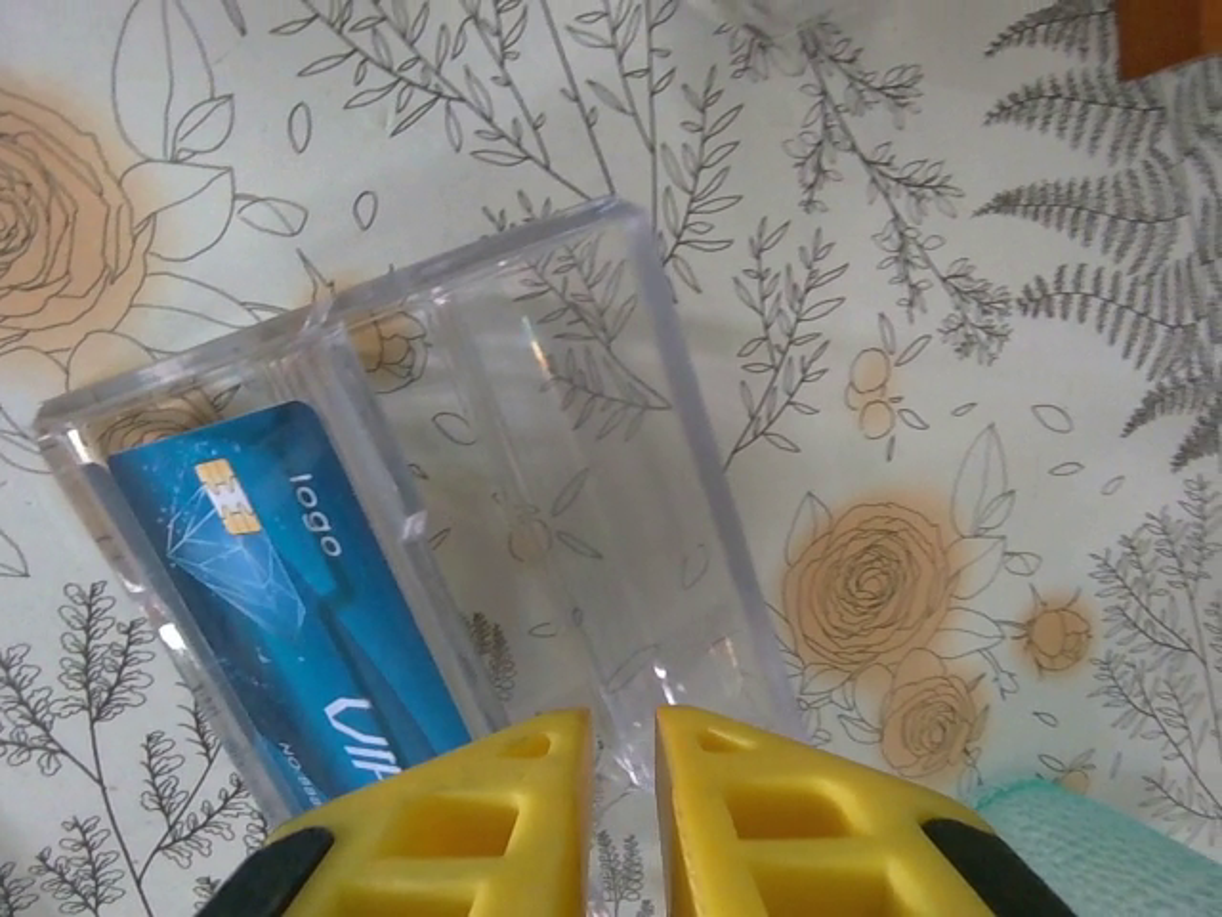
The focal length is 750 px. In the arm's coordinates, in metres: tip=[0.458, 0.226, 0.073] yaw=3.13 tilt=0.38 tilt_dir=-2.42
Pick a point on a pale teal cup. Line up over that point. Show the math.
Pale teal cup: pixel (1098, 841)
Where the gripper would land: (541, 591)
Error right in the picture ≈ 0.112 m
Error up in the picture ≈ -0.059 m
Picture right, in the arm's axes = (cos(yaw), sin(yaw)) = (cos(3.13), sin(3.13)) = (-1.000, 0.012)
Picture up, in the arm's axes = (-sin(yaw), cos(yaw)) = (-0.012, -1.000)
Move = error right × picture right + error up × picture up = 0.112 × (-1.000, 0.012) + (-0.059) × (-0.012, -1.000) = (-0.111, 0.060) m
Goal = tip + move = (0.458, 0.226) + (-0.111, 0.060) = (0.347, 0.286) m
Length of the move = √((-0.111)² + 0.060²) = 0.126 m
Lined up before the move (within 0.02 m)? 0.126 ≥ 0.02, so no
